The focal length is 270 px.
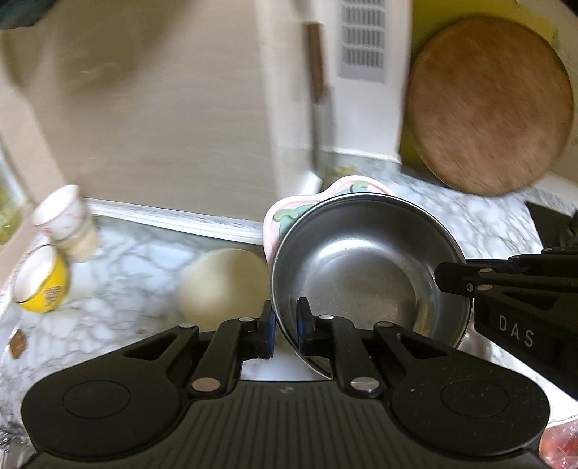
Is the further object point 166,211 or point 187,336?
point 166,211

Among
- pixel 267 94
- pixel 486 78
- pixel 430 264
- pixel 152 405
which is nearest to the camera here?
pixel 152 405

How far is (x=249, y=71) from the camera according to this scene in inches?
8.11

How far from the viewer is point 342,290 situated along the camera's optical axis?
0.17 m

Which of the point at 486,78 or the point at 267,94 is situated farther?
the point at 486,78

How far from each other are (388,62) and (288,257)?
39.5 cm

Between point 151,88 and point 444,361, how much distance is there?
1.074 ft

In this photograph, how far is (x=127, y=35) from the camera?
186 millimetres

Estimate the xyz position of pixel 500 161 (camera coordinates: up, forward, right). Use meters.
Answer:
(0.157, 0.396, 0.427)

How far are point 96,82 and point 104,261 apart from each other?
12.45 inches

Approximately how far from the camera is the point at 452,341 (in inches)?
5.24

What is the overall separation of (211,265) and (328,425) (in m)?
0.31

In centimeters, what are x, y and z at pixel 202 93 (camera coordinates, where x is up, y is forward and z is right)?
(14.6, 23.1, -8.3)

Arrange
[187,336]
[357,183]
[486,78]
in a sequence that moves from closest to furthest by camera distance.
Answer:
[187,336] < [357,183] < [486,78]

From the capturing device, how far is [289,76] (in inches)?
9.73

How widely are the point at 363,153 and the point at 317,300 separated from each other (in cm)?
40.2

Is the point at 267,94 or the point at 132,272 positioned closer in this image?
the point at 267,94

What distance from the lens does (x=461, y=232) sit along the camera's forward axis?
41.3 centimetres

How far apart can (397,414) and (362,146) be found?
1.644ft

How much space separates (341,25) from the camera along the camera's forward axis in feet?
1.06

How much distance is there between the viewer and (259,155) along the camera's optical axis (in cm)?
27.3

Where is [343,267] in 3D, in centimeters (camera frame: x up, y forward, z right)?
(-1.8, 17.6, 3.8)

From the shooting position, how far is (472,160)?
1.381 feet
